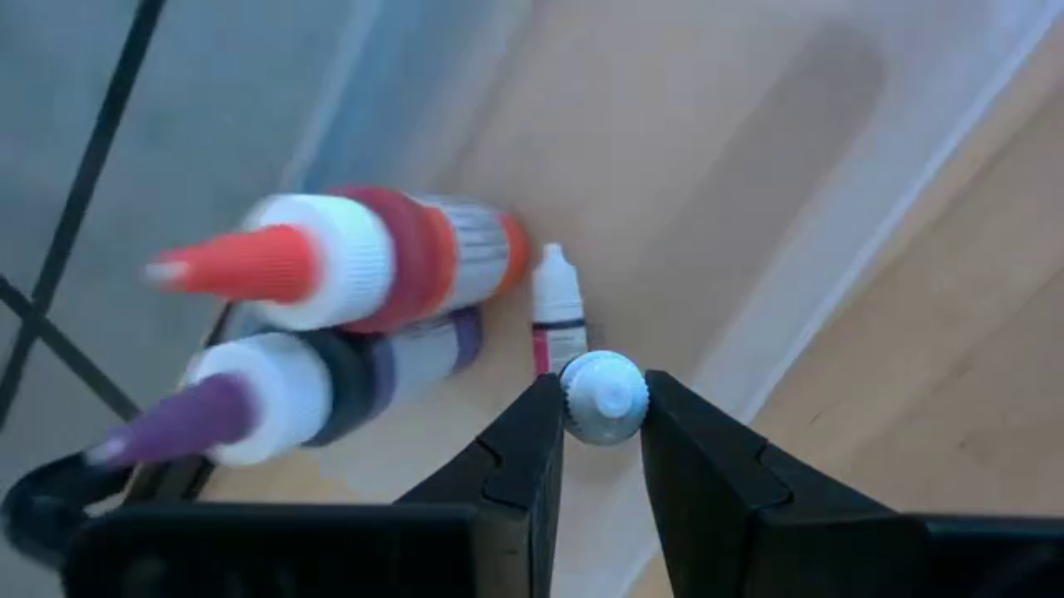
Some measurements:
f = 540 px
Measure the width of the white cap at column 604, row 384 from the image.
0.014 m
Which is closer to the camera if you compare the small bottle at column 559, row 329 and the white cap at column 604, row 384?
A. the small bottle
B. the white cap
B
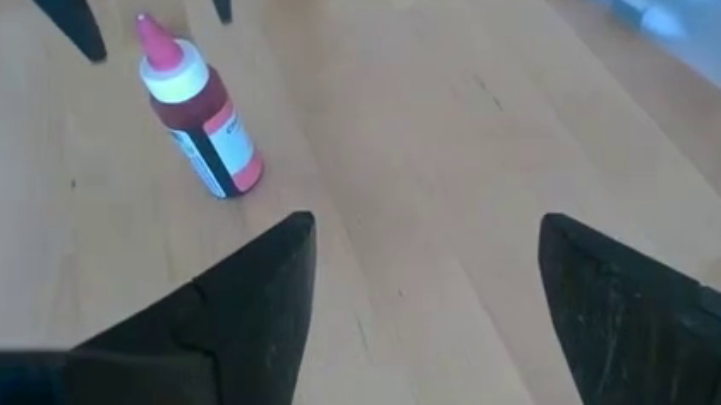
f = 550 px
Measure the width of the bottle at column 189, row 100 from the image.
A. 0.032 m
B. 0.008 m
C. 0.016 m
A
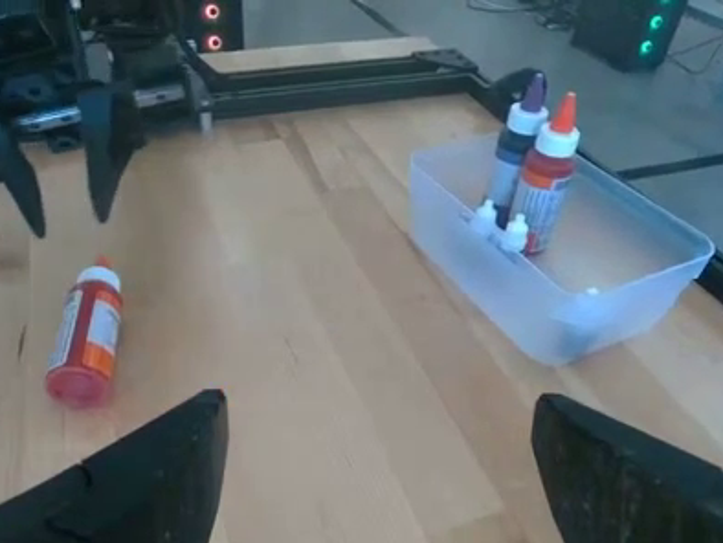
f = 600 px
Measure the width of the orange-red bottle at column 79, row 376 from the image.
0.032 m
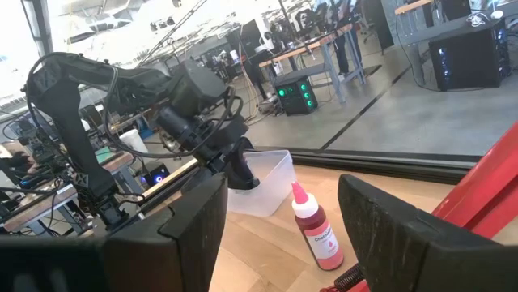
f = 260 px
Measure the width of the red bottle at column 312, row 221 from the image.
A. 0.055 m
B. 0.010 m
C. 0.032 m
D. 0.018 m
C
